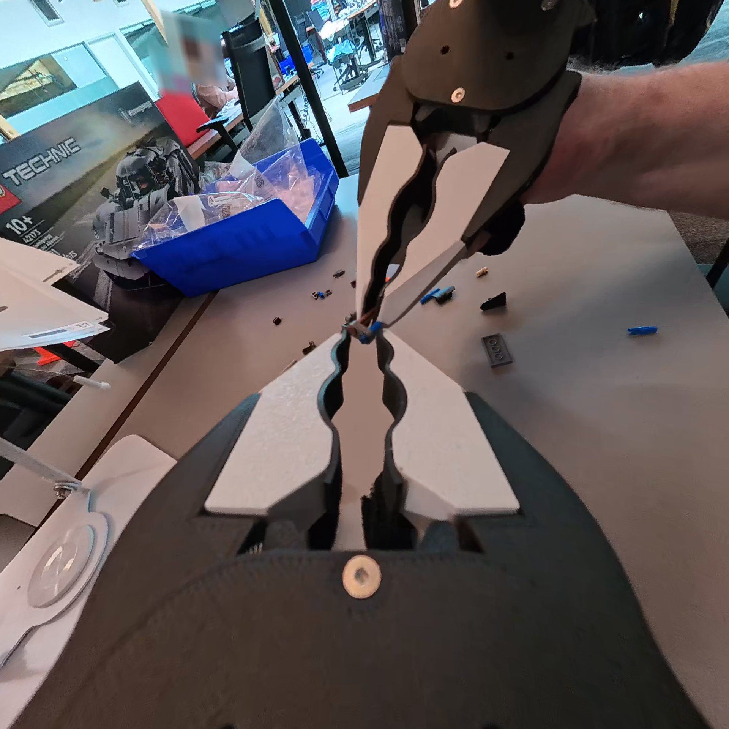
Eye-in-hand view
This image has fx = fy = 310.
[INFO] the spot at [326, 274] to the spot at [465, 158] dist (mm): 311
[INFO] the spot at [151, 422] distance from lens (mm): 369
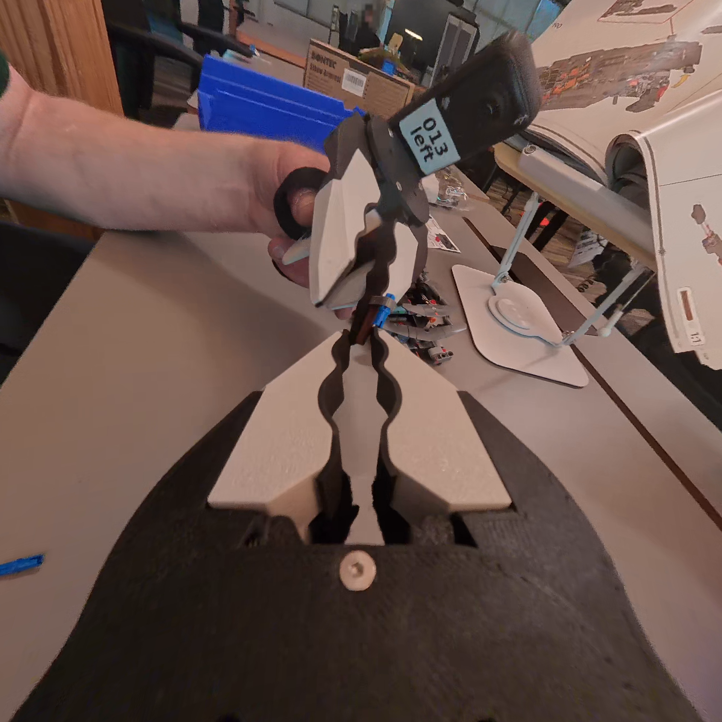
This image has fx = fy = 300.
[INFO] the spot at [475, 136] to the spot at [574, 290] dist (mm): 548
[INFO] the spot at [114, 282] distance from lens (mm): 267
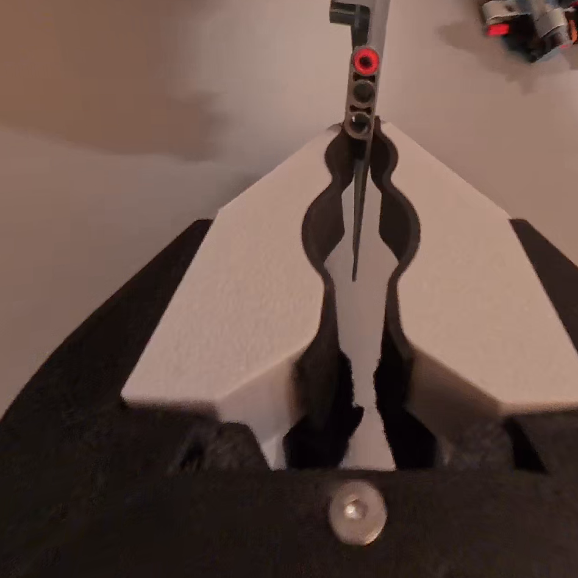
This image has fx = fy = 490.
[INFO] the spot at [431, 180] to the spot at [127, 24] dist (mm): 135
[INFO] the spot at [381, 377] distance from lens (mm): 182
